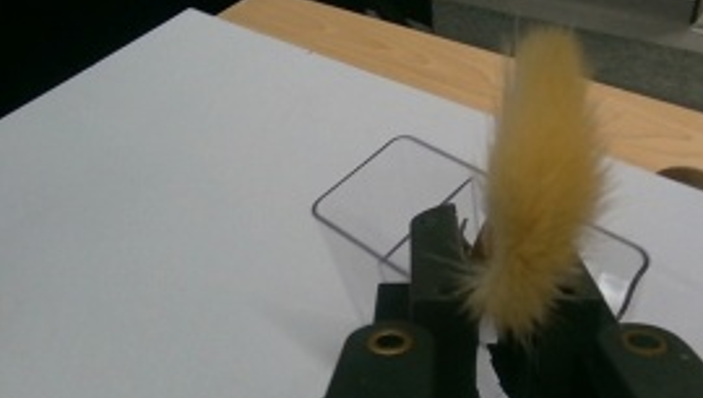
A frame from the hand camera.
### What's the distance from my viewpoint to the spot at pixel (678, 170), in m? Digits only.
0.368

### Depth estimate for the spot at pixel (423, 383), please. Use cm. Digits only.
6.5

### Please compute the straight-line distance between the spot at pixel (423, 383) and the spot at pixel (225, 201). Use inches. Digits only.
14.6

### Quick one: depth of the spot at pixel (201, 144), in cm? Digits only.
47.8

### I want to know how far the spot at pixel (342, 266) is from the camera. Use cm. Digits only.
26.3

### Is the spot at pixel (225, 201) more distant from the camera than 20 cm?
Yes.

